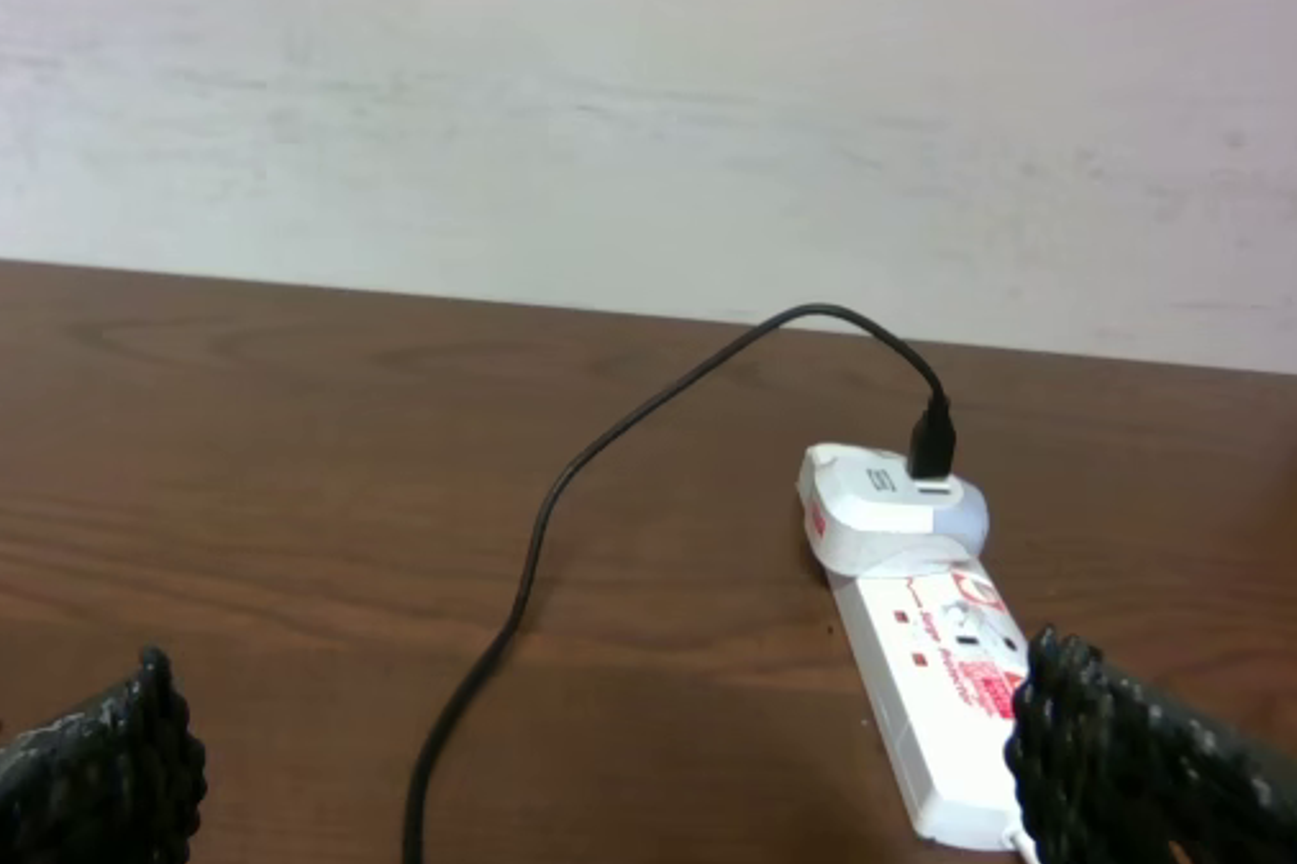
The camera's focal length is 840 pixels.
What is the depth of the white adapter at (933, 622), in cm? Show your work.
Real span ~ 15.3 cm
Opposite edges: (872, 453), (1016, 851)
Span in pixels = sqrt((1016 - 872)**2 + (851 - 453)**2) = 423 px
Depth = focal length * real span / span in pixels = 840 * 15.3 / 423 = 30.4 cm
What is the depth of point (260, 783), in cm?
26.3
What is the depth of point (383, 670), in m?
0.308
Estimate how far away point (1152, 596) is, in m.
0.375
